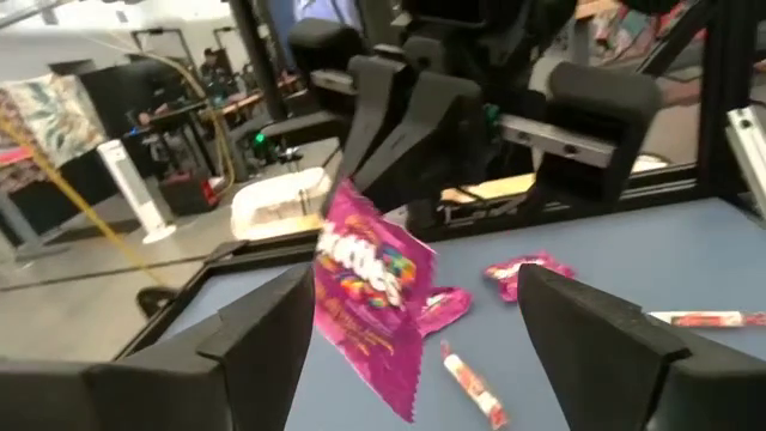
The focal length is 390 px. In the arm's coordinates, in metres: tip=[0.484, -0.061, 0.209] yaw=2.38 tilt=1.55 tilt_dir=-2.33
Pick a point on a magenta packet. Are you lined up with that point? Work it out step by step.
Magenta packet: pixel (374, 263)
Going straight down, the gripper lands: below the picture
Error right in the picture ≈ -0.014 m
Error up in the picture ≈ 0.021 m
Picture right, in the arm's axes = (cos(yaw), sin(yaw)) = (cos(2.38), sin(2.38)) = (-0.724, 0.690)
Picture up, in the arm's axes = (-sin(yaw), cos(yaw)) = (-0.690, -0.724)
Move = error right × picture right + error up × picture up = -0.014 × (-0.724, 0.690) + 0.021 × (-0.690, -0.724) = (-0.004, -0.025) m
Target = tip + move = (0.484, -0.061) + (-0.004, -0.025) = (0.480, -0.086) m
Distance to move = √((-0.004)² + (-0.025)²) = 0.025 m
Lined up (within 0.02 m)? 0.025 ≥ 0.02, so no
